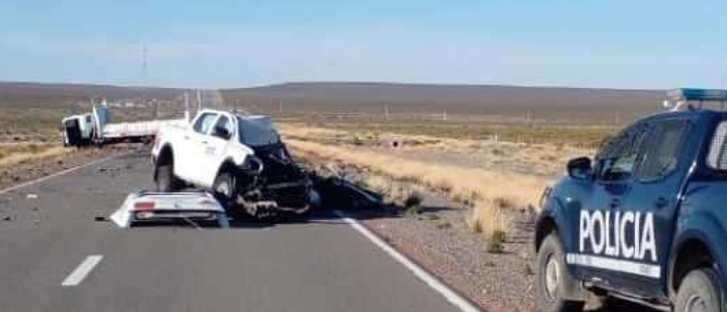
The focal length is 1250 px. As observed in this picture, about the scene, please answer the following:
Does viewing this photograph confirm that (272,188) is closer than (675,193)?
No

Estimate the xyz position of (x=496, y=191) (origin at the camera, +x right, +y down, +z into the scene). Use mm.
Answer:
(3084, 827, 28849)

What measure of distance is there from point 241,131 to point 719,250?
15286 mm

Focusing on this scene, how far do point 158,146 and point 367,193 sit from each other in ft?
14.4

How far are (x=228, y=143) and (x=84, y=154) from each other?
36.1 m

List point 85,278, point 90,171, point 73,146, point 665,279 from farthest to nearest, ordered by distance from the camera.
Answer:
1. point 73,146
2. point 90,171
3. point 85,278
4. point 665,279

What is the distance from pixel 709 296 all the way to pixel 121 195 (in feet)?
70.6

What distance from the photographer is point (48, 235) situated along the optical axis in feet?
60.4

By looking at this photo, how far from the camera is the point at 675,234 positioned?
8.34 meters

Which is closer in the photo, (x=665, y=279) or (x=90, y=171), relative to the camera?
(x=665, y=279)

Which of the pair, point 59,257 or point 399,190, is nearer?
point 59,257

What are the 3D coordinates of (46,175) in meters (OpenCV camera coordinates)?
(-9.49, 0.58, 37.63)

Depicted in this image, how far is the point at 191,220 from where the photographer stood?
67.2 ft

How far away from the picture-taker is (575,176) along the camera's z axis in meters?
10.4

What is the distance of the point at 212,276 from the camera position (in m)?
13.6

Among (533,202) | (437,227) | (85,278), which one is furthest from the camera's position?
(533,202)

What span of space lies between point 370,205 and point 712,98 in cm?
1619

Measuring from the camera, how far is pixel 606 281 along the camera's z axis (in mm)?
9661

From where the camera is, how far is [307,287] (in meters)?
12.7

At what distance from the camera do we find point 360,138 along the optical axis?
78563mm

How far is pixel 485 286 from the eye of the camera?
1324cm

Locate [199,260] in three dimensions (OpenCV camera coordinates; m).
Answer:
(-1.98, 1.27, 15.21)

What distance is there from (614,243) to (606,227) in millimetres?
224
